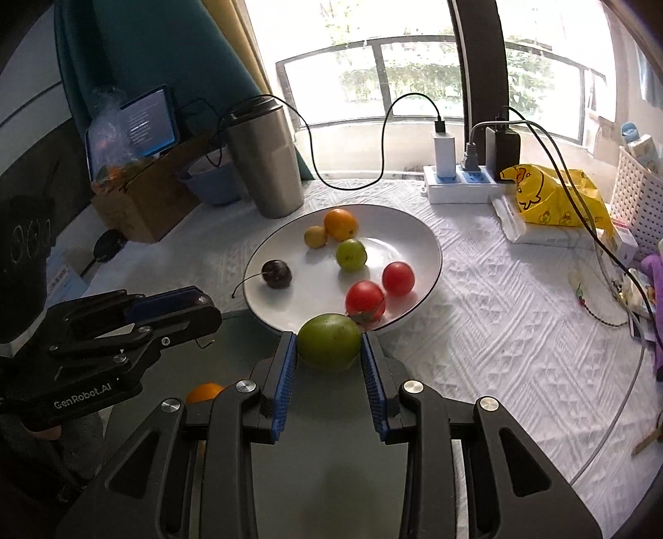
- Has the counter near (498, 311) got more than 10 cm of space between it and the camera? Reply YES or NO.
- YES
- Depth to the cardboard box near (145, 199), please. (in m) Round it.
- Approximately 0.35 m.
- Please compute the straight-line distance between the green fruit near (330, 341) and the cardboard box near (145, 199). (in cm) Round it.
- About 43 cm, straight-line.
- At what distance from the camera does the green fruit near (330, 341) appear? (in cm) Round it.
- It's roughly 11 cm from the lens.
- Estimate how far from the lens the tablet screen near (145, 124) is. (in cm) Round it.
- That's 38 cm.
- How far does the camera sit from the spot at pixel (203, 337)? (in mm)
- Roughly 220 mm.
